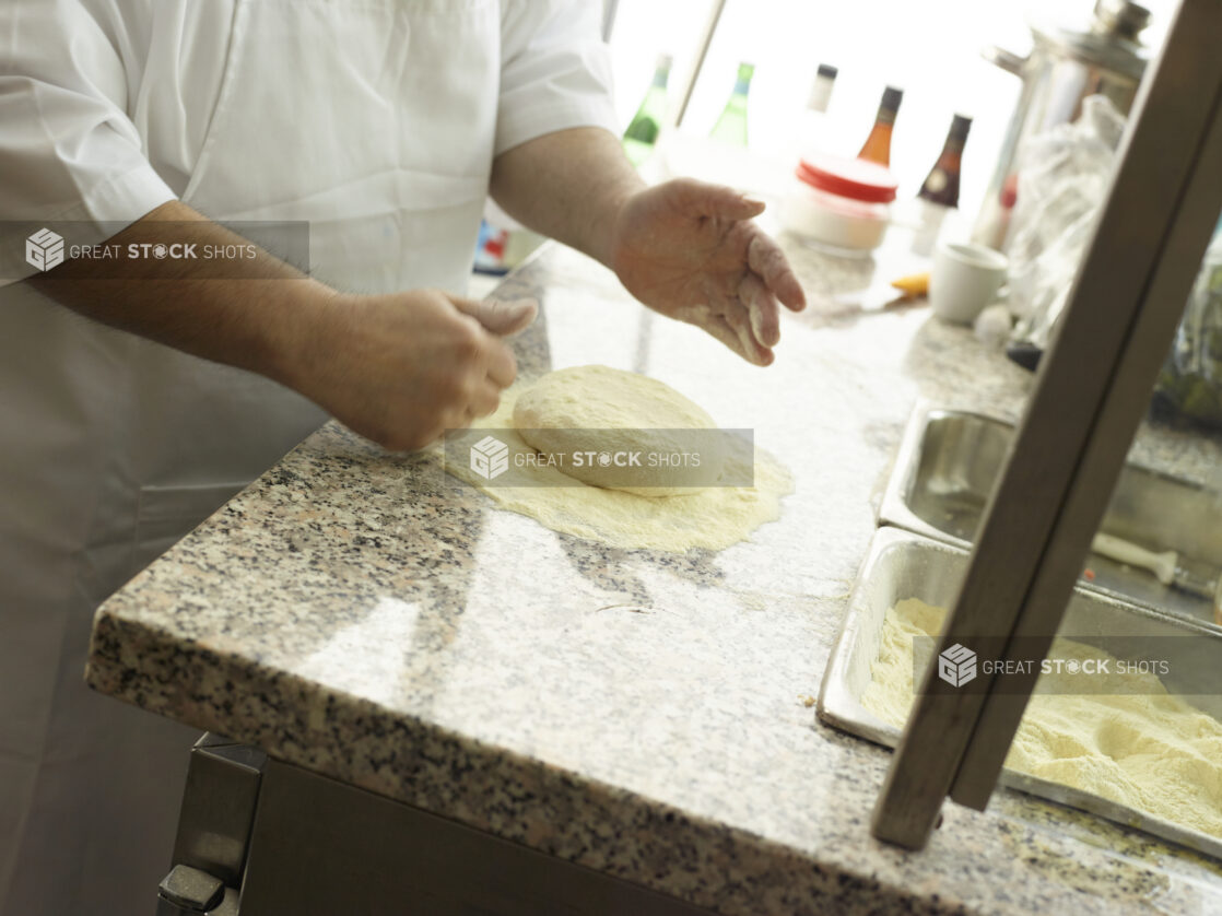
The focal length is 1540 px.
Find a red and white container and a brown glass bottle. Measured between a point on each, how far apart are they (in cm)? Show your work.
Red and white container: pixel (839, 203), depth: about 207.9 cm
Brown glass bottle: pixel (948, 166), depth: about 225.5 cm
Difference in the image plane: about 20.1 cm
Depth difference = 225.5 - 207.9 = 17.6 cm
Straight-line distance = sqrt(difference in the image plane^2 + depth difference^2) = sqrt(20.1^2 + 17.6^2) = 26.7 cm
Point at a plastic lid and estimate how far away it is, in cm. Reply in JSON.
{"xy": [848, 178], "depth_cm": 207.1}
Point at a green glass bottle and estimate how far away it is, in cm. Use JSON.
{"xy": [648, 116], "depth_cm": 237.4}
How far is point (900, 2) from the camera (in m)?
2.54
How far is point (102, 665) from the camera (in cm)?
118.4
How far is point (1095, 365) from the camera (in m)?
1.09
